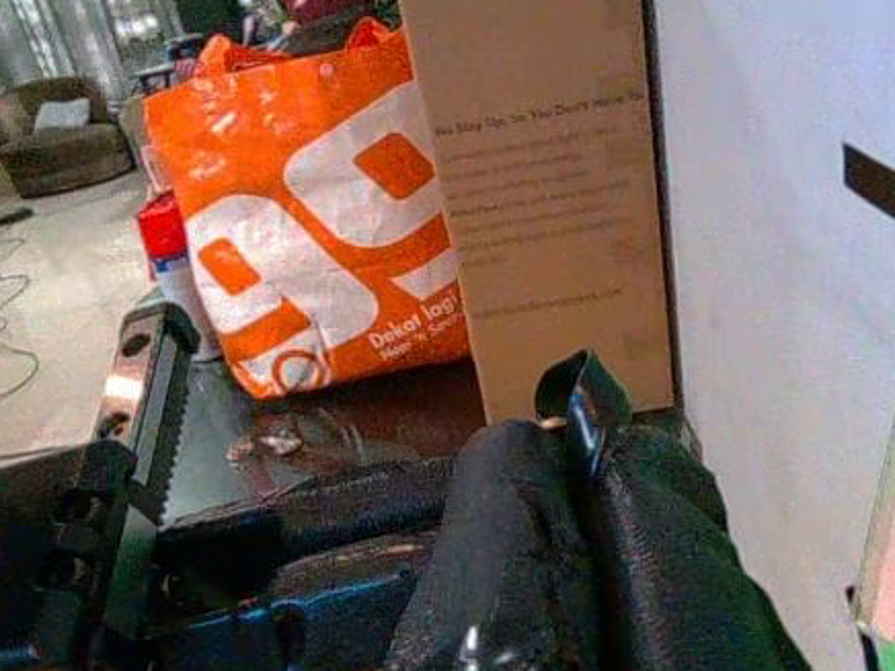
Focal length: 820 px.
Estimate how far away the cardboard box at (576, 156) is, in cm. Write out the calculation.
True size ≈ 15.7 cm
Edge pixels: (437, 170), (654, 149)
Size in the image = √((654 − 437)² + (170 − 149)²) = 218 px
Depth = focal length × true size / size in the image = 820 × 15.7 / 218 = 59.1 cm
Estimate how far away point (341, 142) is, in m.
0.72
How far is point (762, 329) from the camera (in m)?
0.45
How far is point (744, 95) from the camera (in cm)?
41.6
